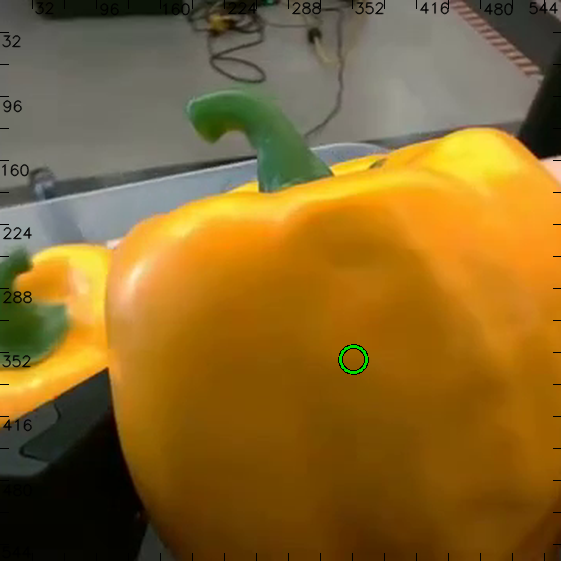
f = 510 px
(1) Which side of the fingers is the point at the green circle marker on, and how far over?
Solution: 5mm left
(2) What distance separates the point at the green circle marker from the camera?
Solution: 61mm
